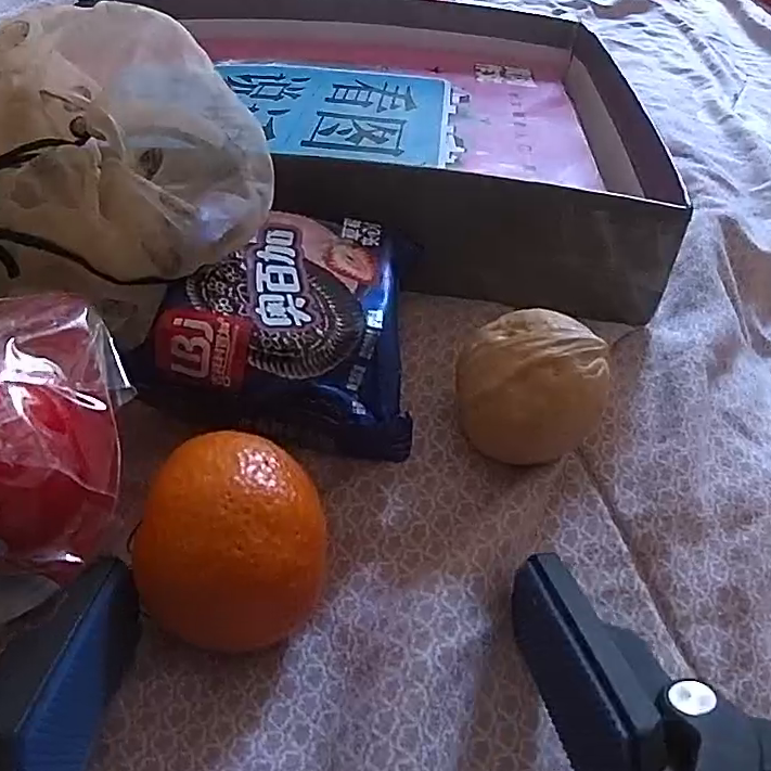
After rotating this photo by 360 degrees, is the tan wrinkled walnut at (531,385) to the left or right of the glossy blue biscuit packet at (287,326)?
Right
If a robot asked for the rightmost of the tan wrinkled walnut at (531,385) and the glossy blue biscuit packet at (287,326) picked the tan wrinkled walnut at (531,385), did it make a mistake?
No
